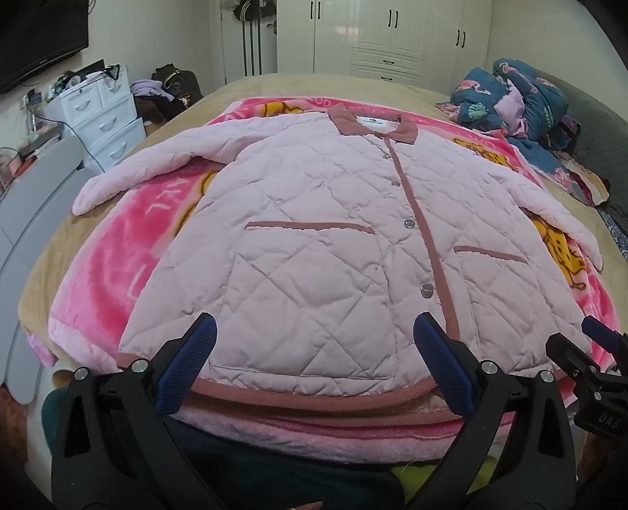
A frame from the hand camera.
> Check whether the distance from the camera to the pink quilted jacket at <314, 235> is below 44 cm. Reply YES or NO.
YES
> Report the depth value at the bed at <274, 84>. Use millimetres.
1058 mm
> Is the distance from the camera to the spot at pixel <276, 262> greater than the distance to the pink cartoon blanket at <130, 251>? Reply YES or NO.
NO
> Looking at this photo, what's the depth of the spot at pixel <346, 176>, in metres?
0.358 m
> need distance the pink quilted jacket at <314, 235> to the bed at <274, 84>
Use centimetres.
120.0 cm
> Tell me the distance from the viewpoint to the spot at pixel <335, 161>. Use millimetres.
394 mm
